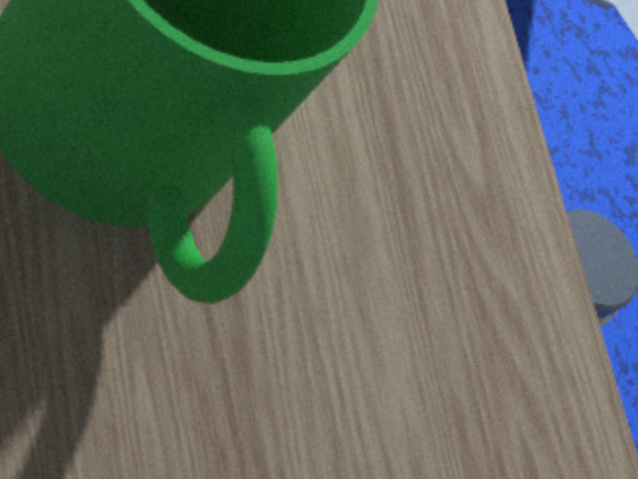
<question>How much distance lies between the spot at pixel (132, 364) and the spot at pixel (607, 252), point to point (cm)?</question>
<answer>46.8</answer>
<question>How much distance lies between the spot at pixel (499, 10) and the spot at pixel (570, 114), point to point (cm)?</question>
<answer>49.9</answer>
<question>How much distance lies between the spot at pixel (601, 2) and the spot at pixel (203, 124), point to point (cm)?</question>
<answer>61.5</answer>
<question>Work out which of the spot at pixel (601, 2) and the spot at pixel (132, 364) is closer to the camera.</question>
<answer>spot at pixel (132, 364)</answer>
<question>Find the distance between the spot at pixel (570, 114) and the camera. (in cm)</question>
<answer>99.9</answer>
